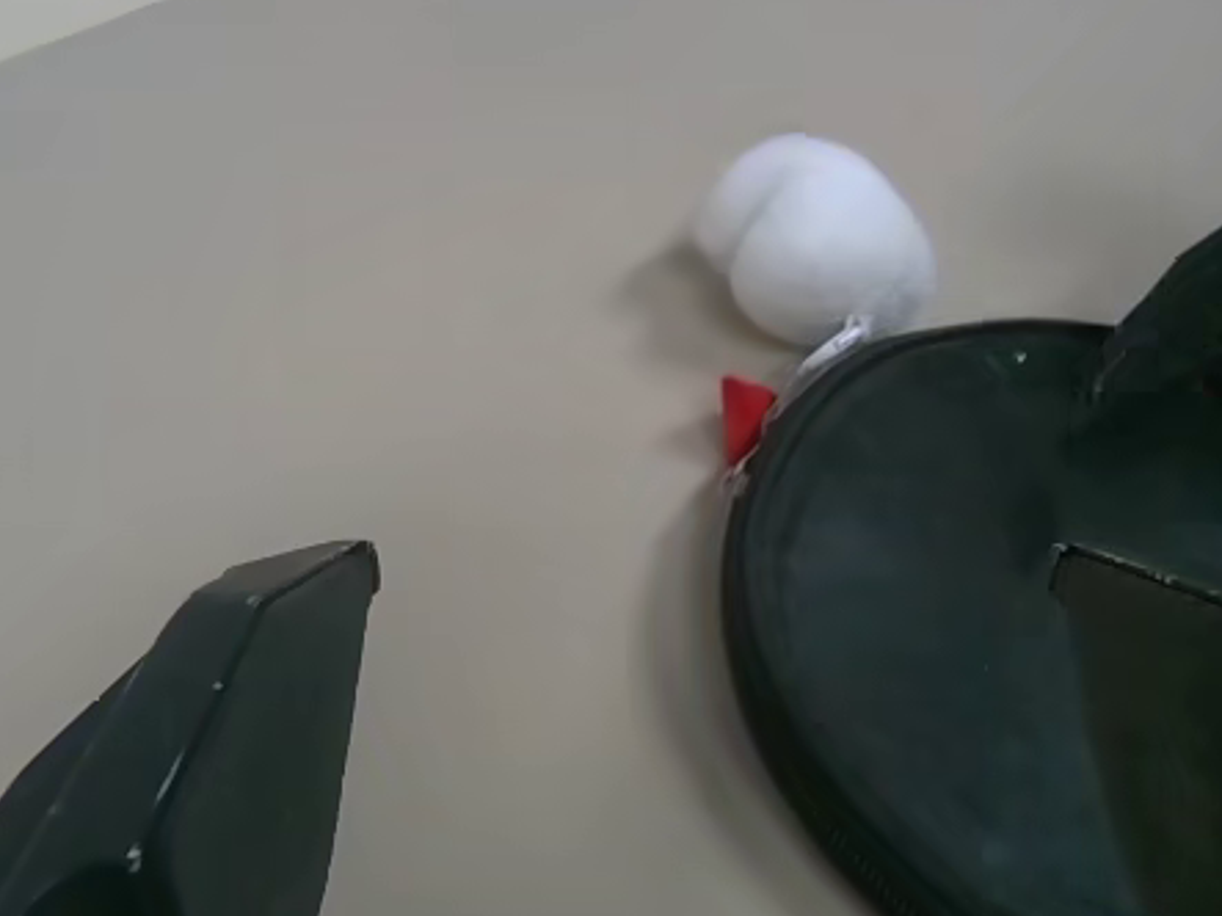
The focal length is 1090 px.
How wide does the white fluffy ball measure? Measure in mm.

60 millimetres.

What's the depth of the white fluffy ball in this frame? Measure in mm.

267 millimetres.

